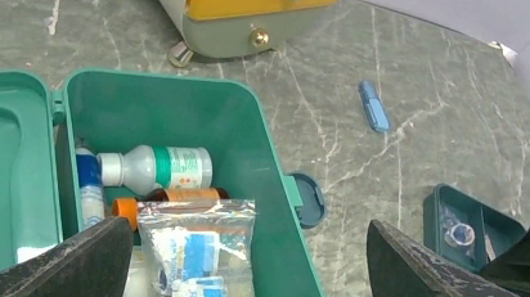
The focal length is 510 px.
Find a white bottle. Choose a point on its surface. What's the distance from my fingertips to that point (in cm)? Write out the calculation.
Where the fingertips would meet: at (271, 233), depth ≈ 14.9 cm
White bottle: at (147, 169), depth ≈ 43.8 cm
Ahead = object depth − fingertip depth = 43.8 − 14.9 = 28.9 cm
Right of the fingertips ≈ -10.5 cm
Down from the fingertips ≈ -1.9 cm
Straight-line distance = √(ahead² + right² + down²) = √(28.9² + (-10.5)² + (-1.9)²) = 30.8 cm
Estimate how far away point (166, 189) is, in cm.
44.3
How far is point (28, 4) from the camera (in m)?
0.533
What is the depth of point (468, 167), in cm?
73.4
